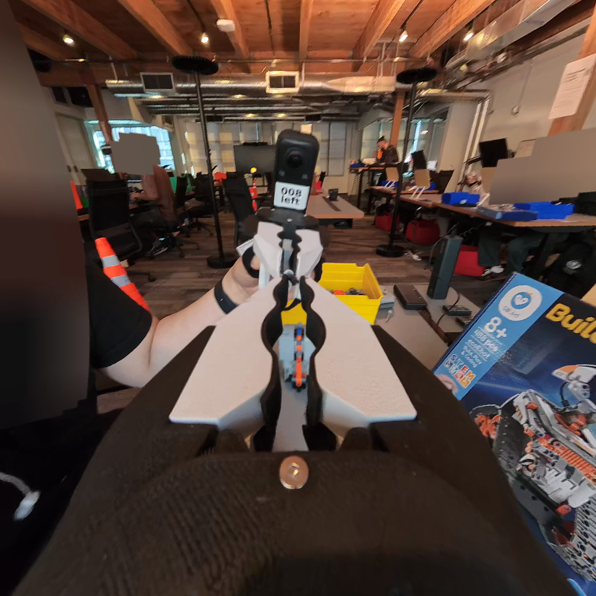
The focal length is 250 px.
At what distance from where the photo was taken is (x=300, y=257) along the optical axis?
199 millimetres

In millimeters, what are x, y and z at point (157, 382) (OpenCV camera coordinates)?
(-41, 25, 73)

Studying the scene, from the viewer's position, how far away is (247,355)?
82 mm

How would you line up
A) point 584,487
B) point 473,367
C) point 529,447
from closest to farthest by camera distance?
point 584,487, point 529,447, point 473,367

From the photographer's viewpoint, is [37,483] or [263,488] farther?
[37,483]

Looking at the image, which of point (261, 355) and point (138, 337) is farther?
point (138, 337)

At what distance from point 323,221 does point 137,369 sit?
1.55 m

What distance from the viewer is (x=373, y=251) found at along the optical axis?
3.57 meters

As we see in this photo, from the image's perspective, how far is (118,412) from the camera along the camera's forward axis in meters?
0.41

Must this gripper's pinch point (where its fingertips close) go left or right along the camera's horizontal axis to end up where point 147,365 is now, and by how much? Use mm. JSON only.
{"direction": "left", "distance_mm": 240}

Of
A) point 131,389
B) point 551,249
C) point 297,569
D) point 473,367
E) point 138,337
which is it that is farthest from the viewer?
point 551,249

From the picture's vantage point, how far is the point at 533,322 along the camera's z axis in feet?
0.94

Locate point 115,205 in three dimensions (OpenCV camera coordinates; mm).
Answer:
(-1563, -796, 2147)

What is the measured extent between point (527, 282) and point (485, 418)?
0.17 m

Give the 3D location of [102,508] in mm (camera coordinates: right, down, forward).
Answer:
(-38, 41, 49)

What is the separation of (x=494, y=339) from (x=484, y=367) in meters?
0.04

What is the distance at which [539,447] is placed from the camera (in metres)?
0.24

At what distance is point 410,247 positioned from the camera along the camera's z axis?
3702 millimetres

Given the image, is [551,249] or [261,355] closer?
[261,355]

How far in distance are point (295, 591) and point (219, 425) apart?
0.112ft

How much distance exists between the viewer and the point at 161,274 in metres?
2.90

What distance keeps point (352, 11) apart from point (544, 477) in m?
6.51

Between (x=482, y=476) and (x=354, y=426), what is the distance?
0.03 meters

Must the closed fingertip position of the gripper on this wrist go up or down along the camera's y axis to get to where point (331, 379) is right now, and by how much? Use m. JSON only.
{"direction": "down", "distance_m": 0.037}

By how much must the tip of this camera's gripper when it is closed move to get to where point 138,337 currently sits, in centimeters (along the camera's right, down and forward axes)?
(-24.2, 7.4, 22.8)

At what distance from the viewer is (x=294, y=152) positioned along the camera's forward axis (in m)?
0.26

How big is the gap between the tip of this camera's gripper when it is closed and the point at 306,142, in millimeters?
176
